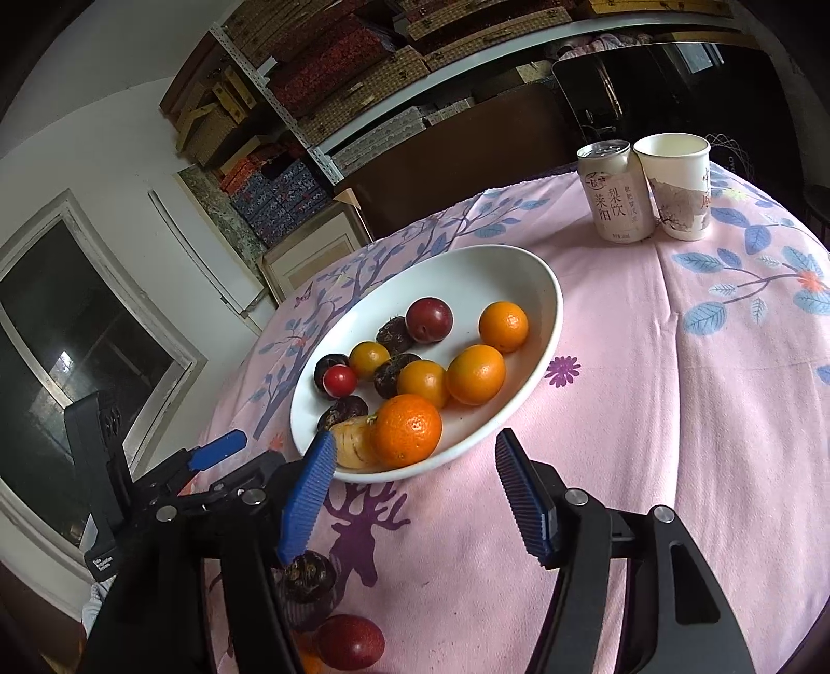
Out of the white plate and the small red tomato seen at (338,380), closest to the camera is the small red tomato.
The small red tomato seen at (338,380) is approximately 2.8 centimeters in width.
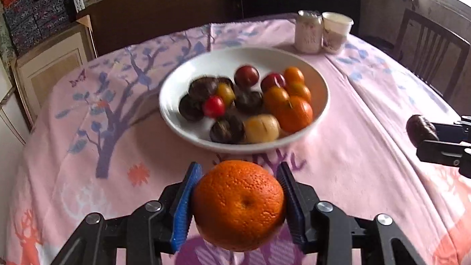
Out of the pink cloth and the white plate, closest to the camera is the pink cloth.
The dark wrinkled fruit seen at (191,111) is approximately 3.8 centimeters in width.
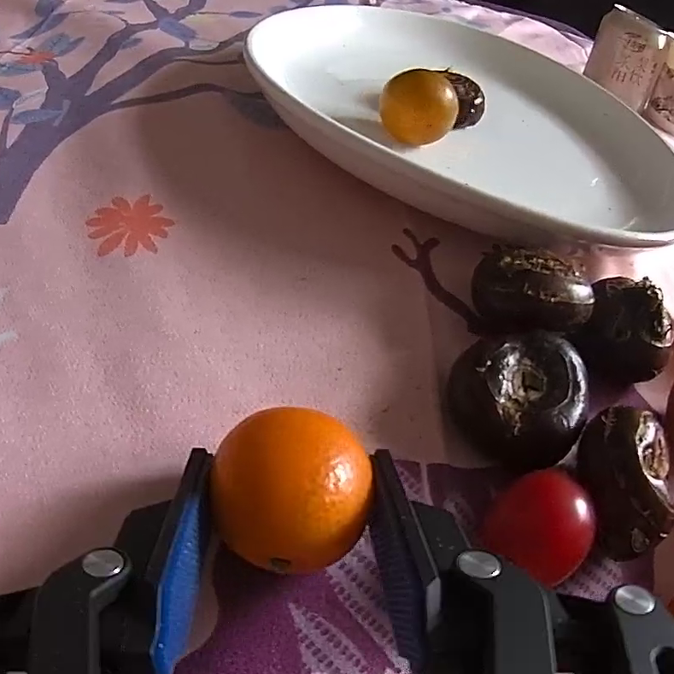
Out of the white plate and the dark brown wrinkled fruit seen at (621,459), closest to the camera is the dark brown wrinkled fruit.
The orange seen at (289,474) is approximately 3.4 centimeters in width.
